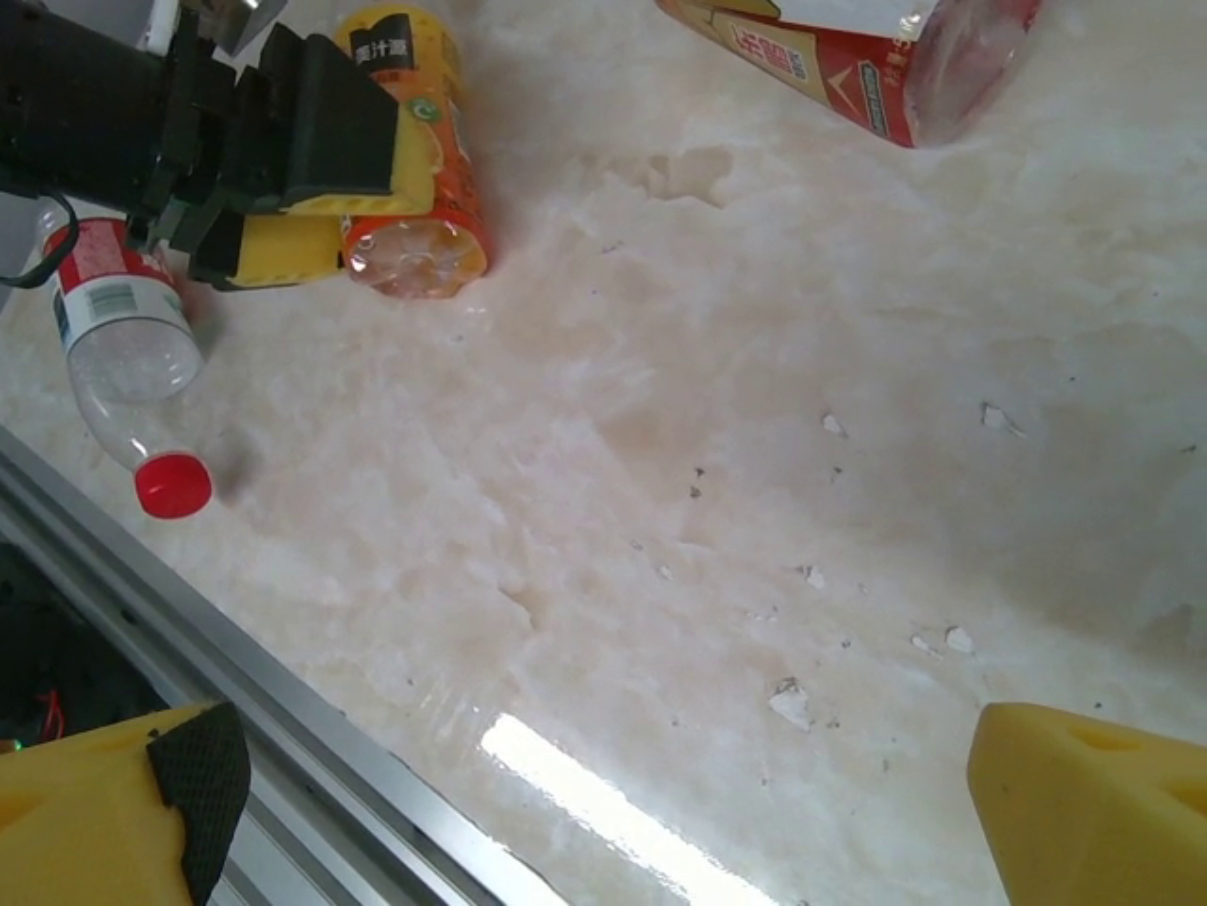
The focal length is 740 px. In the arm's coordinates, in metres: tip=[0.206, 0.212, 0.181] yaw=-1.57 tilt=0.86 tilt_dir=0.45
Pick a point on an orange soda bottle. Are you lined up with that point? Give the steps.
Orange soda bottle: at (425, 255)
Going straight down, the gripper lands at: (843, 708)
Offset right in the image ≈ -0.151 m
Offset up in the image ≈ 0.187 m
Image right, in the arm's axes = (cos(yaw), sin(yaw)) = (cos(-1.57), sin(-1.57)) = (0.001, -1.000)
Image up, in the arm's axes = (-sin(yaw), cos(yaw)) = (1.000, 0.001)
Move = offset right * image right + offset up * image up = -0.151 * (0.001, -1.000) + 0.187 * (1.000, 0.001) = (0.187, 0.151) m
Target = tip + move = (0.206, 0.212) + (0.187, 0.151) = (0.393, 0.363) m
Length of the move = sqrt(0.187^2 + 0.151^2) = 0.240 m
Lined up (within 0.02 m)? 0.240 >= 0.02, so no
